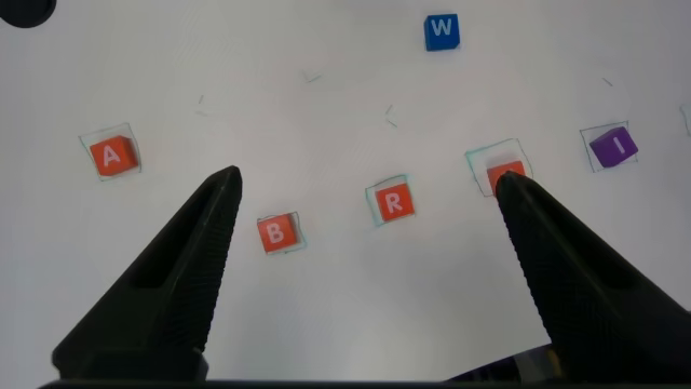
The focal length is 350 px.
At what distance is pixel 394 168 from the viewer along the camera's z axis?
0.346 metres

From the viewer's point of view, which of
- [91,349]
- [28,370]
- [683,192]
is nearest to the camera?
[91,349]

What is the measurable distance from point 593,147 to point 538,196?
0.322m

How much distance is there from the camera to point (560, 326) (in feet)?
0.282

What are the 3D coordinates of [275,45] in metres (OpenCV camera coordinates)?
(-0.062, -0.146, 0.344)

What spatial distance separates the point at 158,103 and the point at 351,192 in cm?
20.8

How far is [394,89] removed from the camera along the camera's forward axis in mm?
348

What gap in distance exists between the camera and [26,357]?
328mm

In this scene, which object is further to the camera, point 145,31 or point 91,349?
point 145,31

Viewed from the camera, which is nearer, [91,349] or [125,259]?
[91,349]

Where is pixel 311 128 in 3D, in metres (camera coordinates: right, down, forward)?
(-0.027, -0.064, 0.344)

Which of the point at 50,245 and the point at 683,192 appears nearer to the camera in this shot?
the point at 50,245

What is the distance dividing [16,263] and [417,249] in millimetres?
386

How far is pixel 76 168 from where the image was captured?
13.16 inches

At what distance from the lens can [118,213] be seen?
0.335m

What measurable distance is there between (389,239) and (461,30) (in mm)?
223

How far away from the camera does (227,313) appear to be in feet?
1.102

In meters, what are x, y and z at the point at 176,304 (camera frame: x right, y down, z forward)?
(-0.036, 0.025, 0.077)

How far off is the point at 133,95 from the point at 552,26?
16.85 inches

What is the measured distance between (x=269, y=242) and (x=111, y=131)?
0.621 ft

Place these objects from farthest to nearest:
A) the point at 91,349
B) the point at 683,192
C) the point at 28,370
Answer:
1. the point at 683,192
2. the point at 28,370
3. the point at 91,349

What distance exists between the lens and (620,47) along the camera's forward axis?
1.176ft

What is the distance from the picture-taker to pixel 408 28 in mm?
350
